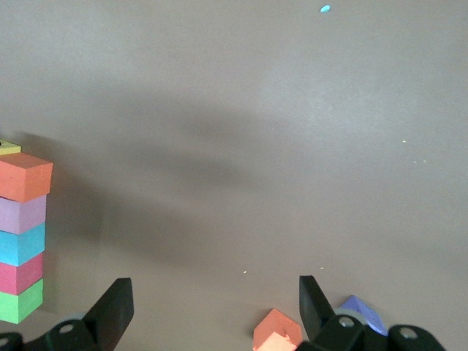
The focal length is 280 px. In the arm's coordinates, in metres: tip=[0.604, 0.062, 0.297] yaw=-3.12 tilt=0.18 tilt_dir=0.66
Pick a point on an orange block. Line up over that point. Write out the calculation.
Orange block: pixel (25, 173)
Where the gripper would land: (253, 173)
Error right in the picture ≈ -0.351 m
Error up in the picture ≈ 0.007 m
Picture right, in the arm's axes = (cos(yaw), sin(yaw)) = (cos(-3.12), sin(-3.12)) = (-1.000, -0.022)
Picture up, in the arm's axes = (-sin(yaw), cos(yaw)) = (0.022, -1.000)
Move = error right × picture right + error up × picture up = -0.351 × (-1.000, -0.022) + 0.007 × (0.022, -1.000) = (0.351, 0.001) m
Target = tip + move = (0.604, 0.062) + (0.351, 0.001) = (0.955, 0.063) m
Distance to move = √(0.351² + 0.001²) = 0.351 m
Lined up to begin with (within 0.02 m)? 0.351 ≥ 0.02, so no
